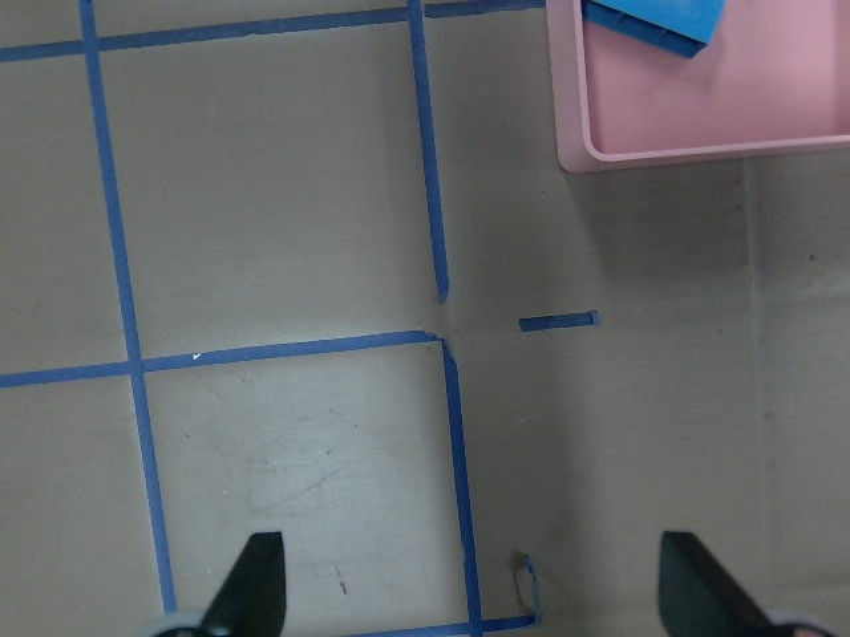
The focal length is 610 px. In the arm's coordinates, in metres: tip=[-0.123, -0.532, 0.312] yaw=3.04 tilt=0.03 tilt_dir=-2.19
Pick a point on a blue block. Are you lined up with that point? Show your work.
Blue block: pixel (680, 27)
Where the gripper would land: (438, 363)
Error right in the picture ≈ 0.170 m
Error up in the picture ≈ 0.242 m
Picture right, in the arm's axes = (cos(yaw), sin(yaw)) = (cos(3.04), sin(3.04)) = (-0.995, 0.101)
Picture up, in the arm's axes = (-sin(yaw), cos(yaw)) = (-0.101, -0.995)
Move = error right * picture right + error up * picture up = 0.170 * (-0.995, 0.101) + 0.242 * (-0.101, -0.995) = (-0.194, -0.224) m
New position = tip + move = (-0.123, -0.532) + (-0.194, -0.224) = (-0.317, -0.756) m
Distance to move = sqrt((-0.194)^2 + (-0.224)^2) = 0.296 m
Lined up (within 0.02 m)? 0.296 >= 0.02, so no
